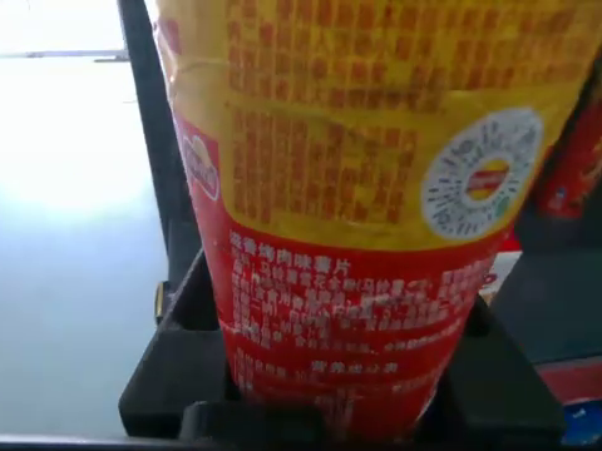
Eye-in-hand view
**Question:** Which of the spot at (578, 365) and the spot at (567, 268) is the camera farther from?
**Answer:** the spot at (567, 268)

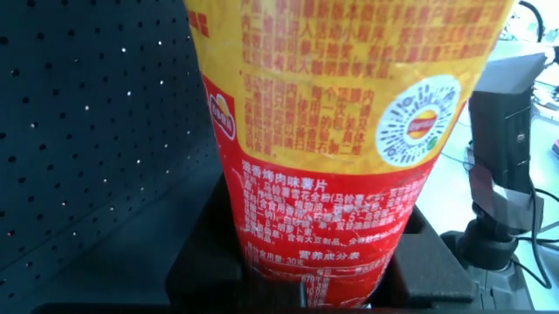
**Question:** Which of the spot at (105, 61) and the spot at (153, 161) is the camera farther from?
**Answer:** the spot at (153, 161)

